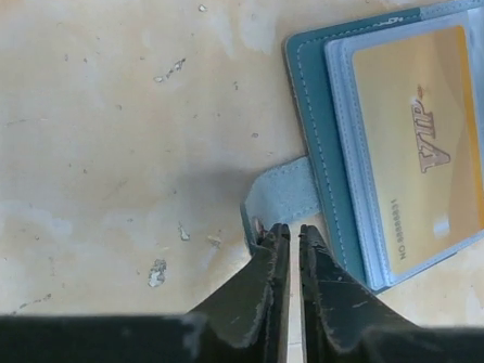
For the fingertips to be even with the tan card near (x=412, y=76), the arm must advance 56mm.
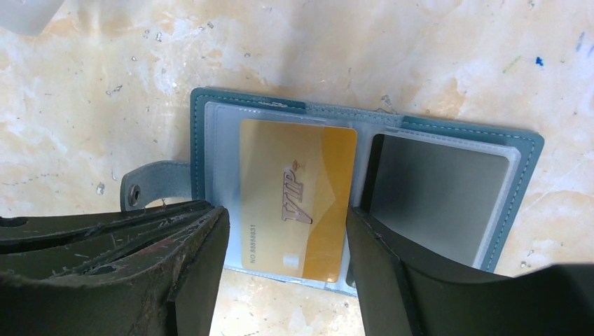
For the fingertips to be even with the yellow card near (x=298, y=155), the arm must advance 16mm.
